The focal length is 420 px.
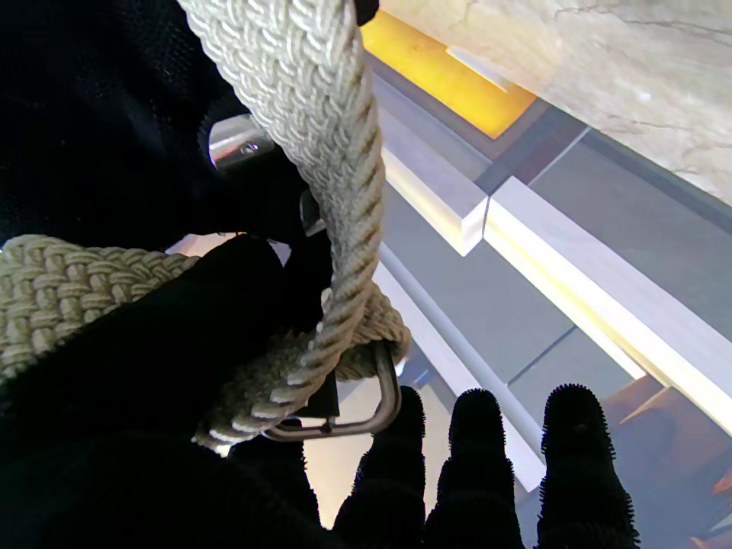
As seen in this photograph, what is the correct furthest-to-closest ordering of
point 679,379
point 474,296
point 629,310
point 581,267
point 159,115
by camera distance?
point 474,296, point 581,267, point 629,310, point 679,379, point 159,115

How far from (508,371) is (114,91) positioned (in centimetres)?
37.4

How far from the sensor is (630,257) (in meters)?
0.368

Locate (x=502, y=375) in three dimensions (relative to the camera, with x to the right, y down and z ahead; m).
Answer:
(0.132, 0.098, 0.396)

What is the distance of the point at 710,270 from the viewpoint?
1.093ft

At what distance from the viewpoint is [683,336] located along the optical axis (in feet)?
1.075

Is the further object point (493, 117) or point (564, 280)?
point (493, 117)

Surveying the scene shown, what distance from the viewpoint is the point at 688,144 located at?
11.86 inches

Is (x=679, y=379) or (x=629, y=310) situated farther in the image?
(x=629, y=310)

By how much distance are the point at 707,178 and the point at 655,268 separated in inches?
3.17

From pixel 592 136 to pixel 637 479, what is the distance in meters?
0.323

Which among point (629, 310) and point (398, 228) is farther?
point (398, 228)

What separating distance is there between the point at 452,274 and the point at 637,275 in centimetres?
17.5

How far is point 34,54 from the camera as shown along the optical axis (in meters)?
0.110

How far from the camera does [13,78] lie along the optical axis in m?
0.111

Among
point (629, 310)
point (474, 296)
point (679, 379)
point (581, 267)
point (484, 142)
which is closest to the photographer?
point (679, 379)

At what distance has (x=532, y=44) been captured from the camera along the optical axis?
1.169 feet

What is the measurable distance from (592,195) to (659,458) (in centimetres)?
24.0

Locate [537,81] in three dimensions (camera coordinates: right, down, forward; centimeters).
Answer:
(17.8, -19.8, 43.1)

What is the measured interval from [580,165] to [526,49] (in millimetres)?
126

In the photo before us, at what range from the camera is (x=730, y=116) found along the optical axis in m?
0.234

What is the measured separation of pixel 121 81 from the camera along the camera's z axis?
0.115 m

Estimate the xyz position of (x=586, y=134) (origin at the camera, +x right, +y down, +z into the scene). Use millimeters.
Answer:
(229, -144, 429)
